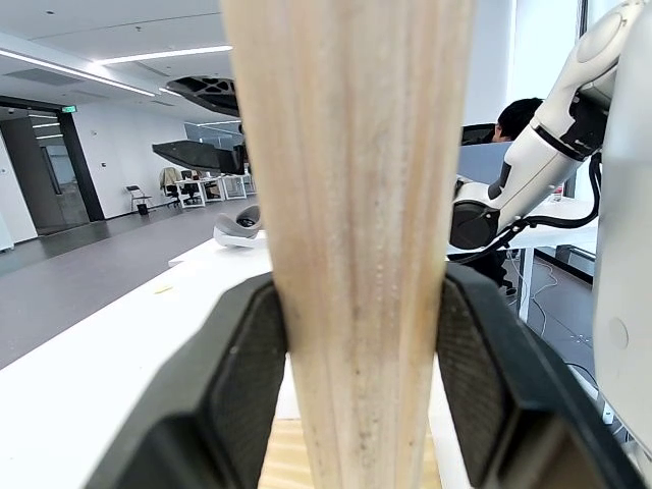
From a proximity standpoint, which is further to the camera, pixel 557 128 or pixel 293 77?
pixel 557 128

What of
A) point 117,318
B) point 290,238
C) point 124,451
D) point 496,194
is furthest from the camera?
point 117,318

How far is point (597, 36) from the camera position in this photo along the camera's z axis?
25.1 centimetres

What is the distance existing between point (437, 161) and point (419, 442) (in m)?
0.09

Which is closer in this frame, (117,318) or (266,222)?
(266,222)

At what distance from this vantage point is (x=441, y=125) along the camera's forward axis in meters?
0.06

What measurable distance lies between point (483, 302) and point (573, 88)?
1.076ft

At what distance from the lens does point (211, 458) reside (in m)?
0.06

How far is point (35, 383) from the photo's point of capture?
390 millimetres

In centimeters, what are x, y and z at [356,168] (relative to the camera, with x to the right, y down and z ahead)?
(0.2, -1.9, 6.3)

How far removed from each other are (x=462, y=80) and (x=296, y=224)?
4.4cm

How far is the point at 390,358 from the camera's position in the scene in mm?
80

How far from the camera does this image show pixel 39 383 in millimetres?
390

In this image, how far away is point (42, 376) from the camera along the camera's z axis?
15.86 inches

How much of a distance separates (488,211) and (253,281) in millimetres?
368

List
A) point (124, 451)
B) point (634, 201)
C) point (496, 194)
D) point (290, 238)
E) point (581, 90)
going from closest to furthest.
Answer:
point (124, 451)
point (290, 238)
point (634, 201)
point (581, 90)
point (496, 194)

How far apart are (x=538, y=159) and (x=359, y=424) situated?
35.2cm

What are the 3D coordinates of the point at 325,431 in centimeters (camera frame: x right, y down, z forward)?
(-0.6, 5.2, 9.3)

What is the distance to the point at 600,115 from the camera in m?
0.28

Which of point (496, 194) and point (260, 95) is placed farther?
point (496, 194)

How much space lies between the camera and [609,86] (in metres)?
0.26

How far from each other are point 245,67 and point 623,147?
0.843ft

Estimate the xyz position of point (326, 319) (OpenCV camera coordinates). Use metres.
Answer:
(-0.005, 0.015, 0.077)
